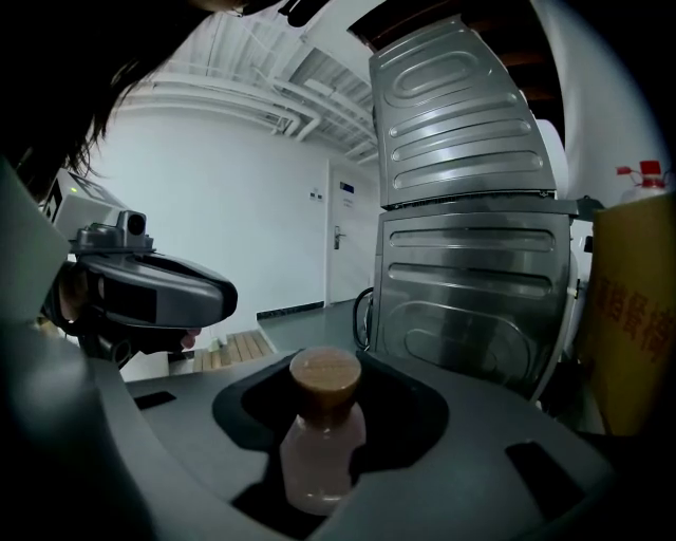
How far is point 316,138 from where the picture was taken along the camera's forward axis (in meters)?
1.782

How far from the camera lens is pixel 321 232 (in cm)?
202.1

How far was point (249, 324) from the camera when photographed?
1563 millimetres

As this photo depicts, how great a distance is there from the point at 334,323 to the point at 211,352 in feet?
4.006

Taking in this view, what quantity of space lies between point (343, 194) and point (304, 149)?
32.22 inches

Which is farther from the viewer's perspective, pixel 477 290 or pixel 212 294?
pixel 477 290

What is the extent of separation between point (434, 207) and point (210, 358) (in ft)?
5.607

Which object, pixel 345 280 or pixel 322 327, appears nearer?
pixel 322 327

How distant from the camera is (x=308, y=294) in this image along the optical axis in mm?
1996

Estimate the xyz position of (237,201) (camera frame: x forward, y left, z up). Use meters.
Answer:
(1.364, 0.979, 0.713)

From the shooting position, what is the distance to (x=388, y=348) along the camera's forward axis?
470 mm

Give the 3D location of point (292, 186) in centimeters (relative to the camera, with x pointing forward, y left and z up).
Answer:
(169.6, 50.7, 100.9)

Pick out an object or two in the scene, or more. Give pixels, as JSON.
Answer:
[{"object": "small pale bottle", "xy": [321, 448]}, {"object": "brown cap", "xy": [325, 374]}]

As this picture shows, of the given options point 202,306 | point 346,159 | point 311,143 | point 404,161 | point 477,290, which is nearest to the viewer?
point 202,306

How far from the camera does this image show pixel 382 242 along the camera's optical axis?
0.475m

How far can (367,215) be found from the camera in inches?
98.51

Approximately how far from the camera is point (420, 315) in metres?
0.388

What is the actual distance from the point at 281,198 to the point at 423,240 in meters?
1.692
